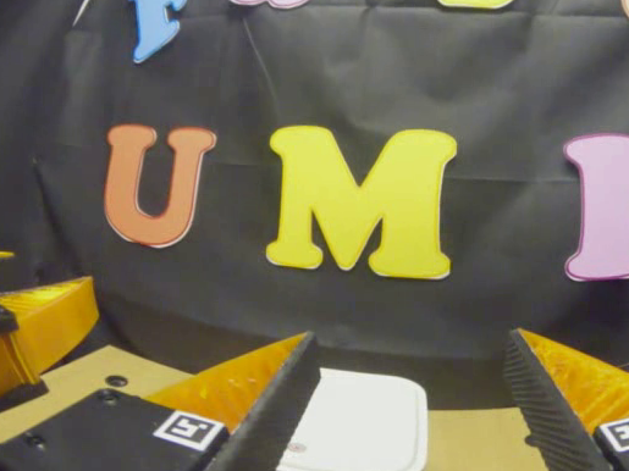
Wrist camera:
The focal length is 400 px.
Question: Measure the spot at pixel (158, 147) to the spot at pixel (145, 221), straight line. Answer in mm.
Answer: Roughly 190 millimeters in a straight line.

Question: How far from the camera would you say the spot at pixel (541, 40) is, in mm?
Answer: The spot at pixel (541, 40) sits about 545 millimeters away.

Question: Checking: how far is the spot at pixel (145, 221) from my camera right now, in mm?
Answer: Roughly 834 millimeters.

